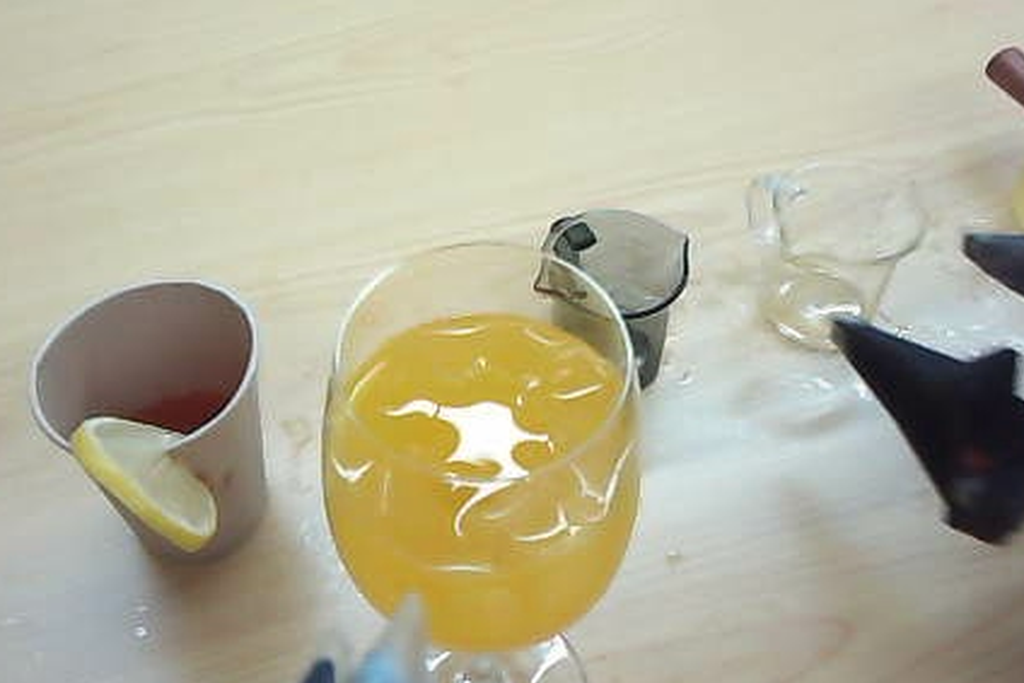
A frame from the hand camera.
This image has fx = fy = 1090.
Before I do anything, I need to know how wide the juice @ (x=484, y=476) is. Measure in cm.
7.2cm.
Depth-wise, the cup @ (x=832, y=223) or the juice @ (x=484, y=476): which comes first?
The juice.
